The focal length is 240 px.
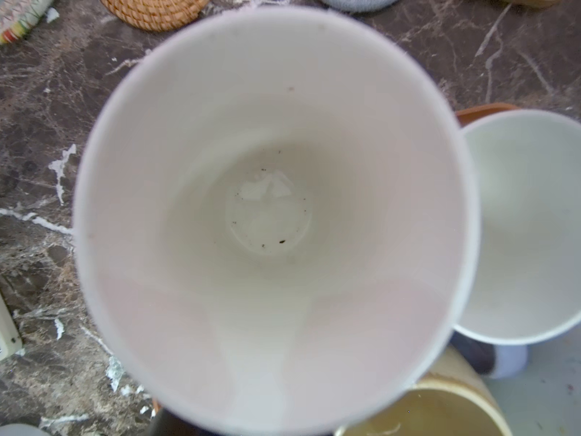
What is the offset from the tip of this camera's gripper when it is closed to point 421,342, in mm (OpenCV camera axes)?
(39, -27, -39)

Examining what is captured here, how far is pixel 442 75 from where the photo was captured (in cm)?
19.0

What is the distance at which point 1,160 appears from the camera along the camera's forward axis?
0.546ft

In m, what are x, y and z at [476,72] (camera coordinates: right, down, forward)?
(0.132, -0.098, 0.192)

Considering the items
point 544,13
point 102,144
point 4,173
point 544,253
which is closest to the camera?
point 102,144

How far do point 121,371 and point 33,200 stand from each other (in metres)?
0.15

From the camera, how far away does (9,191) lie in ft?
0.55

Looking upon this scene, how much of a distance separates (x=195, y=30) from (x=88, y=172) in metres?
0.03

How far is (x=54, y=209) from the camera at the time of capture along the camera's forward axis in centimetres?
17.3

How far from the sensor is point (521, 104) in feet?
0.65

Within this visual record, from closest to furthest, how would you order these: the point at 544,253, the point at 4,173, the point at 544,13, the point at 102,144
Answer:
the point at 102,144 → the point at 544,253 → the point at 4,173 → the point at 544,13

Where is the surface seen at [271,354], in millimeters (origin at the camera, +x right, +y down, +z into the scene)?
(-6, 36, 69)

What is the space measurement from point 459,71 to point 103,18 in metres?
0.26

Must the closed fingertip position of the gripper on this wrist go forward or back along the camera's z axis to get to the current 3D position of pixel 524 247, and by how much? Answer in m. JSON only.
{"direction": "forward", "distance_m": 0.040}

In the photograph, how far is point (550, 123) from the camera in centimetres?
10.2

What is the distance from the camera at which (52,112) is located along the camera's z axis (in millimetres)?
167

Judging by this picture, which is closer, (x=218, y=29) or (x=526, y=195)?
(x=218, y=29)

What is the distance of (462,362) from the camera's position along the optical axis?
0.13 meters

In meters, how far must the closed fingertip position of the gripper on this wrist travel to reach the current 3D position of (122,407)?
0.19

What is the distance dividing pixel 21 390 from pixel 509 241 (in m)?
0.36

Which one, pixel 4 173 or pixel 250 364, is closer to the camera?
pixel 250 364

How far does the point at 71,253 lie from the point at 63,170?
6.1 centimetres

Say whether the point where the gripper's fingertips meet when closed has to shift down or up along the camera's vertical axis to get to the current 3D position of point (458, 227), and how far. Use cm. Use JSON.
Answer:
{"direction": "up", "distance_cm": 4.9}

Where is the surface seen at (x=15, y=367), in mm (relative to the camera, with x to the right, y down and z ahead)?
(-232, 118, 179)

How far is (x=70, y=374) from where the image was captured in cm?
18.4

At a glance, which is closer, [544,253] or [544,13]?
[544,253]

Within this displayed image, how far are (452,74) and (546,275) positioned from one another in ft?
0.46
